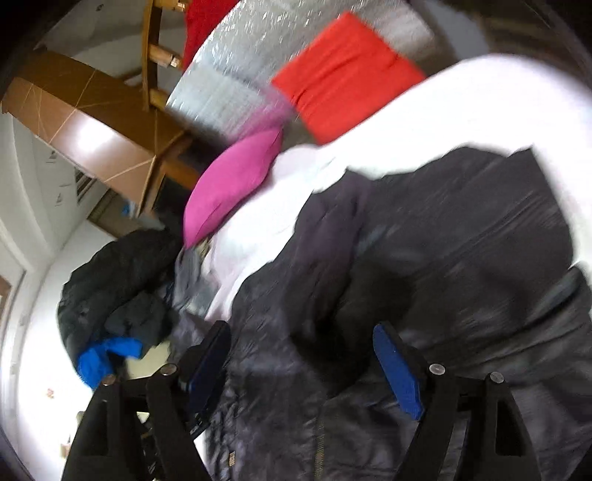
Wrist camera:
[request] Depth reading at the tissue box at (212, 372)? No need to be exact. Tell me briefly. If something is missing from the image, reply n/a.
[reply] n/a
